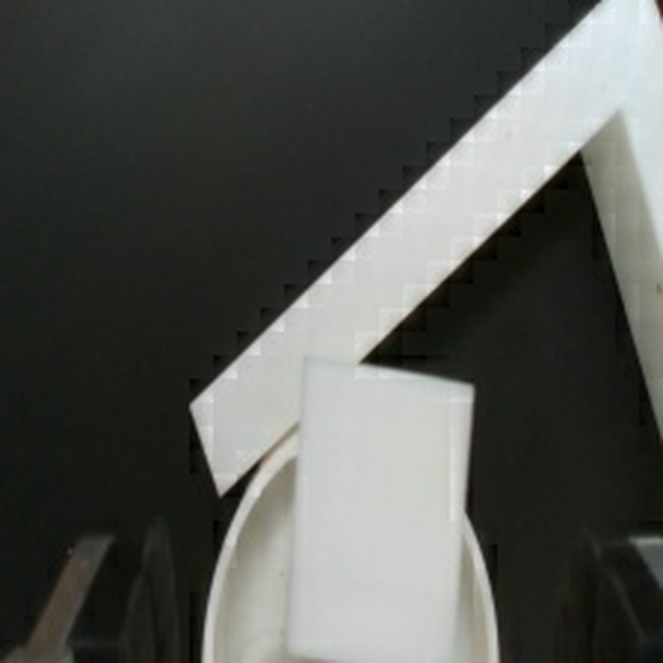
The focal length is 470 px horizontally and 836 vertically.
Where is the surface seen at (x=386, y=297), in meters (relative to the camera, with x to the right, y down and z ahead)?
(0.017, -0.005, 0.154)

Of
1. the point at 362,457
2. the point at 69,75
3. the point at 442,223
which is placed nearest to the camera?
the point at 362,457

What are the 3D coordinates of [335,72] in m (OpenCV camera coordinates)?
(0.000, -0.055, 0.181)

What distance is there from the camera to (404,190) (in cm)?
18.3

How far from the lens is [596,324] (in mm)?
186

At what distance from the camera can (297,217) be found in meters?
0.183

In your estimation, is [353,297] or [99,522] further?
[99,522]

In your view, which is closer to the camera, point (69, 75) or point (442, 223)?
point (442, 223)

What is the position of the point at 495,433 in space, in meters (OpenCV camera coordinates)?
(0.064, 0.024, 0.187)

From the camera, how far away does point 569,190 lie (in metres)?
0.183

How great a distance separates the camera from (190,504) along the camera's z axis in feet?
0.614

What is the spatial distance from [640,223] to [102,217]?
0.197 metres

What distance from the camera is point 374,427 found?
112 mm

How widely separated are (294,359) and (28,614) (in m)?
0.129

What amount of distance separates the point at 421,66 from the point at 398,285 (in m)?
0.058

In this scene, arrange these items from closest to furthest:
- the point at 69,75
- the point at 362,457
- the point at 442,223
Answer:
the point at 362,457 < the point at 442,223 < the point at 69,75

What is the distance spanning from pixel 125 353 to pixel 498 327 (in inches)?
5.80

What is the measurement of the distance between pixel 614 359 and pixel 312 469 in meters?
0.138

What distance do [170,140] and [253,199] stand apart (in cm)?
3.4

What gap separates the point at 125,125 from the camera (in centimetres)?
18.1

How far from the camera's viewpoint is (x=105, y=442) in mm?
186

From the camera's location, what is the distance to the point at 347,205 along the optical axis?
0.183m

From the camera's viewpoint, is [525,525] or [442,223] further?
[525,525]
